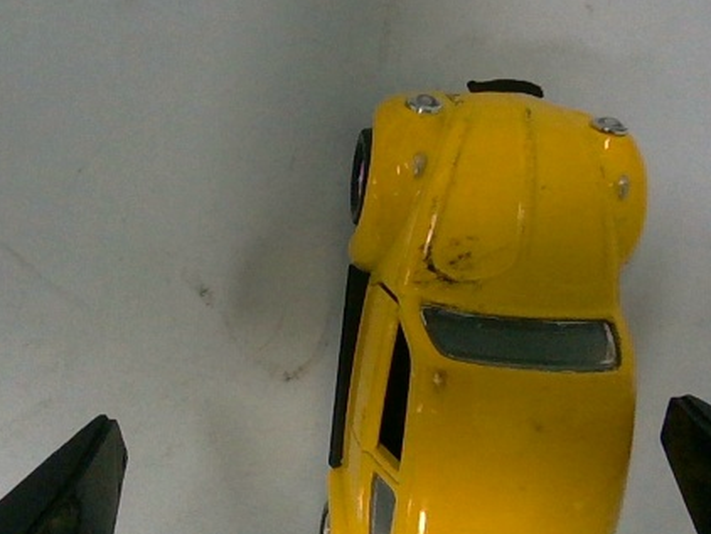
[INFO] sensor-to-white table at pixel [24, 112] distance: 11.4 centimeters
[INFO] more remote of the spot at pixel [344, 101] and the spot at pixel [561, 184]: the spot at pixel [344, 101]
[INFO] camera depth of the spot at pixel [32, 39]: 11.3 centimeters
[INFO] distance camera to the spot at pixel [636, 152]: 10.5 centimeters
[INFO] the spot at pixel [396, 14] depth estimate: 12.2 centimeters
